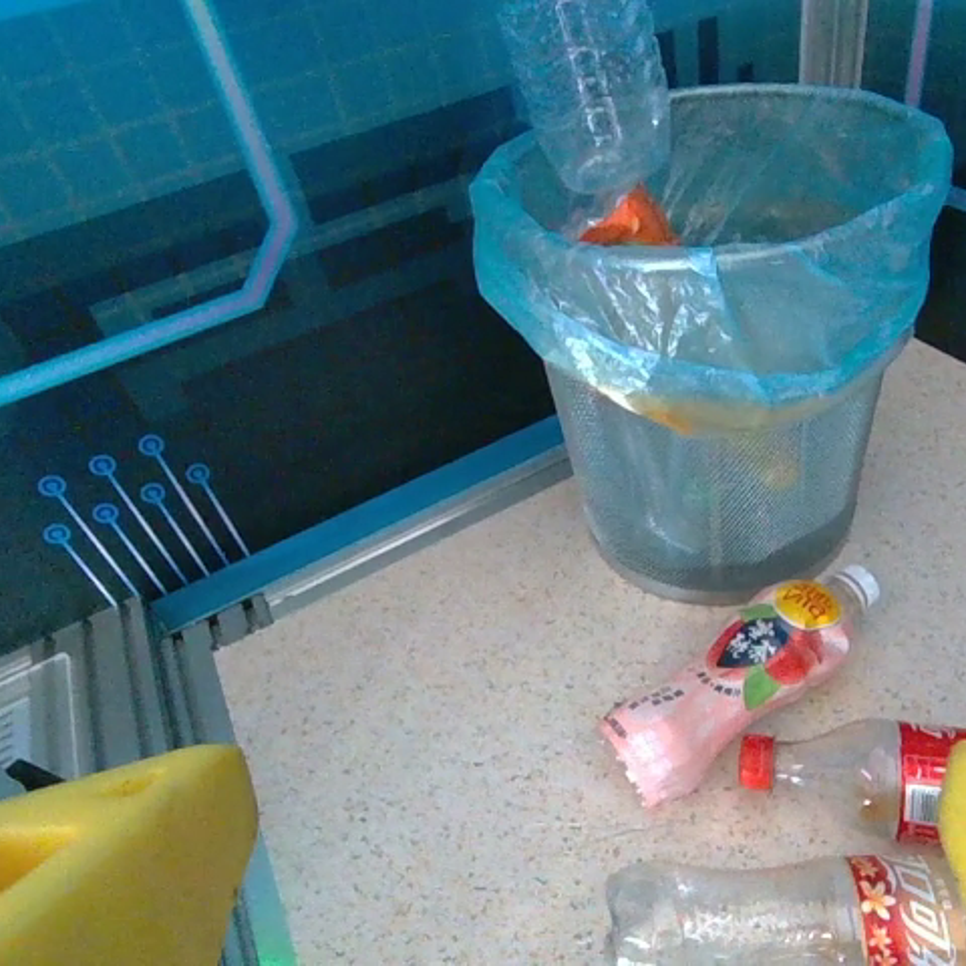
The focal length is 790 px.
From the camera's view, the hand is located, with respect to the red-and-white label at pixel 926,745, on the left.
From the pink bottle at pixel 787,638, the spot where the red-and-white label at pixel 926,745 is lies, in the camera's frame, 2 in to the right, 2 in down and 2 in back.
